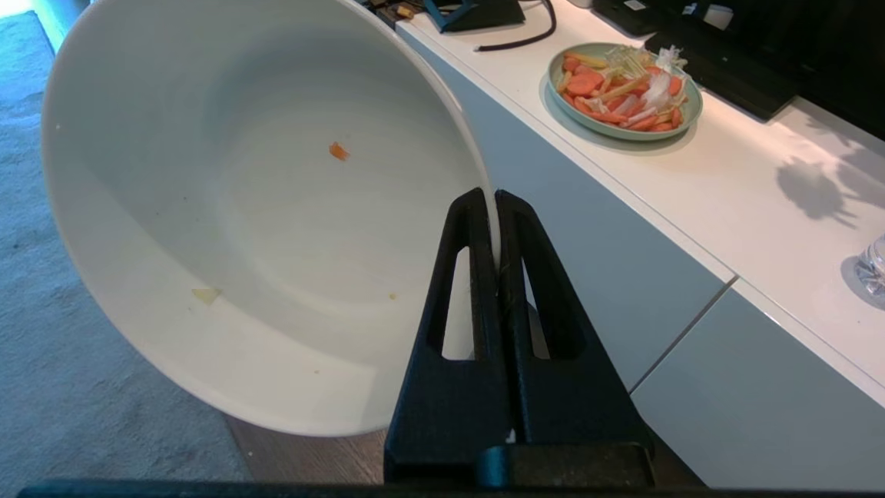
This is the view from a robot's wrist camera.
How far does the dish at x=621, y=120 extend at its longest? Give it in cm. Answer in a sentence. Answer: The real-world length of the dish at x=621, y=120 comes to approximately 19.4 centimetres.
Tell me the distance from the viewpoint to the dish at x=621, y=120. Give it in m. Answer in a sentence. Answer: The range from the camera to the dish at x=621, y=120 is 0.582 metres.
